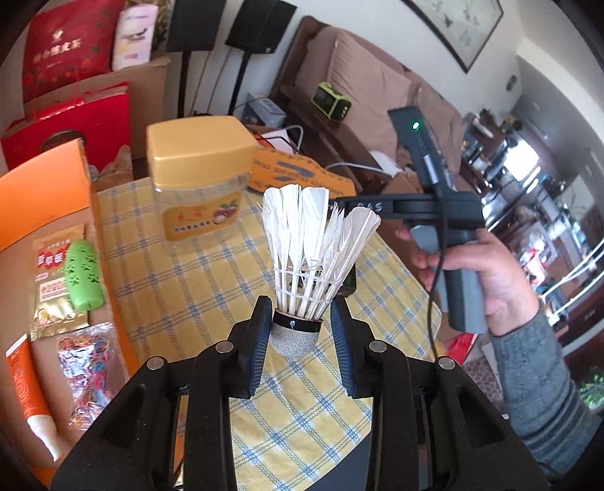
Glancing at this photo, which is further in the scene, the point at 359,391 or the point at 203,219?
the point at 203,219

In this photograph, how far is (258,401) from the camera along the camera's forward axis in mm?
172

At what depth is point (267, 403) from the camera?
173 millimetres

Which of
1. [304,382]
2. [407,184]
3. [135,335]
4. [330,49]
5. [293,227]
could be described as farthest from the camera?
[330,49]

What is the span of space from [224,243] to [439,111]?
1.618 meters

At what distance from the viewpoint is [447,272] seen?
0.585ft

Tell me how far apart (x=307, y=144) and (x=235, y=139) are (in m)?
0.601

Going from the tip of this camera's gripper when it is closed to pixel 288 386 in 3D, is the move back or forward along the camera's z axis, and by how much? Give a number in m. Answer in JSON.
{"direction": "forward", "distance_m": 0.059}

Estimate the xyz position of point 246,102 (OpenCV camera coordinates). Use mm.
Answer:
(-232, -620, 870)

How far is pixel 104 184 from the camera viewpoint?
0.387 meters

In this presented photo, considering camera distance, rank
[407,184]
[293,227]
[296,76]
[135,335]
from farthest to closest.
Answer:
[296,76] > [407,184] > [135,335] > [293,227]

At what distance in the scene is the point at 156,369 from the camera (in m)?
0.060

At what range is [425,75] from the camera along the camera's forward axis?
1.132 metres

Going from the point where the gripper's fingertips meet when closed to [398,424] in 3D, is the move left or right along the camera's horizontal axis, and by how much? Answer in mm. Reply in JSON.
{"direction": "right", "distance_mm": 25}

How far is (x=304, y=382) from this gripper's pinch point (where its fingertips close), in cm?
11.8

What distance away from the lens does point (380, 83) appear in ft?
2.623

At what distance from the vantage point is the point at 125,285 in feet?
0.601

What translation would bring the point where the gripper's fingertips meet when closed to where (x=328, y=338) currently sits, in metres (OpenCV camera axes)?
(0.031, 0.065, 0.104)

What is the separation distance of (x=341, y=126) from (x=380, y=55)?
23.32 inches

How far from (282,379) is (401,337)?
0.164m

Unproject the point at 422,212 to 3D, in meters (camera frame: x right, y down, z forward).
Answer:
(0.094, -0.025, 0.160)

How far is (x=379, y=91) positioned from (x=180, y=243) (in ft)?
3.301

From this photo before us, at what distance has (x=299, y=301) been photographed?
4.45 inches

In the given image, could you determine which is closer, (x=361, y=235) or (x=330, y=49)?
(x=361, y=235)

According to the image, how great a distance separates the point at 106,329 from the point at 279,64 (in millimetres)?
1077

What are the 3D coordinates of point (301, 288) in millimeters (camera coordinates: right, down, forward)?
(1, 21, 112)

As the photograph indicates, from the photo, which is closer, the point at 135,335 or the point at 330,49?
the point at 135,335
